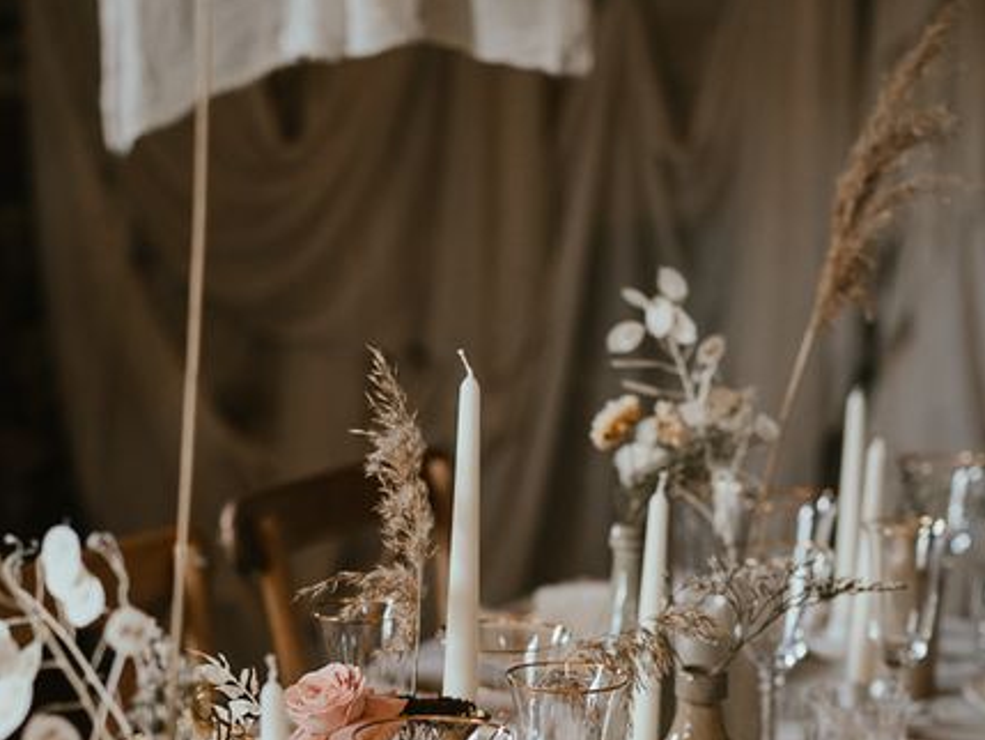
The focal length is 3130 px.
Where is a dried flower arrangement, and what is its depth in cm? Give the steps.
Location: (871, 196)
Endpoints: (770, 481), (949, 3)
Size in the image = √((949 - 770)² + (481 - 3)²) = 510 px
Actual size ≈ 33.9 cm
Distance = focal length · actual size / size in the image = 3130 · 33.9 / 510 = 208.1 cm
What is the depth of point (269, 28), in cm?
246.3
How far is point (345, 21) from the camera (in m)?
2.393
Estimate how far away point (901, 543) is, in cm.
211.6
